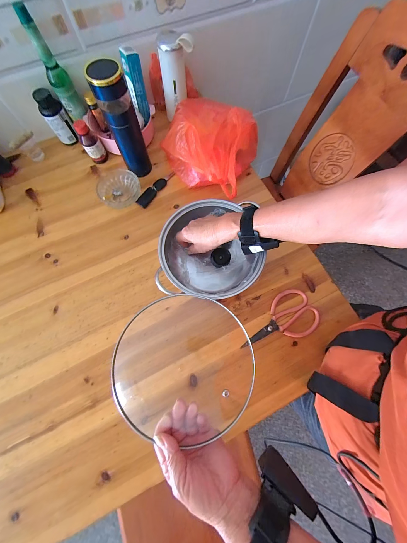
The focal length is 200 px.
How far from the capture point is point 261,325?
0.44 m

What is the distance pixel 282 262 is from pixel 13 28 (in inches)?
28.26

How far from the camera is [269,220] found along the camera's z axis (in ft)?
1.02

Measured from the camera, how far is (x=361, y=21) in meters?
0.51

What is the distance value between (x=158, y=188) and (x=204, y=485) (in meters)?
0.57

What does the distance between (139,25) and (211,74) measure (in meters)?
0.32

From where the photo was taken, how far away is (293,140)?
31.32 inches

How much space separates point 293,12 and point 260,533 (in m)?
1.15

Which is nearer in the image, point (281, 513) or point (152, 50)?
point (281, 513)

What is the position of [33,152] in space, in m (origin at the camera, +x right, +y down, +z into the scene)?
(-0.459, -0.321, 0.555)

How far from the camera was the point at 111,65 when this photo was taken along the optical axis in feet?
1.19

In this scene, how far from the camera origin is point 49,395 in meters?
0.40

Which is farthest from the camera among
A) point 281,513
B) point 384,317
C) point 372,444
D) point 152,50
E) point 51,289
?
point 152,50

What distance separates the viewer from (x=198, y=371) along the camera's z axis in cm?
41.2

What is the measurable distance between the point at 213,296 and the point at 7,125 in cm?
68.5

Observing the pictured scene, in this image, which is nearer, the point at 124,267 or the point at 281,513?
the point at 281,513

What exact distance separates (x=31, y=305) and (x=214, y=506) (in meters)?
0.49

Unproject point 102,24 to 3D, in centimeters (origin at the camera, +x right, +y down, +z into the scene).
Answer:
(-22.2, -54.1, 45.0)

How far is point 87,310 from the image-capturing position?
450 millimetres

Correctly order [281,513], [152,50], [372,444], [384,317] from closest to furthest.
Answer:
[281,513] → [372,444] → [384,317] → [152,50]

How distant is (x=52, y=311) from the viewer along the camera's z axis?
449 millimetres

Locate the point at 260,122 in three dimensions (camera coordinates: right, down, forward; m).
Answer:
(0.267, -0.696, 0.959)
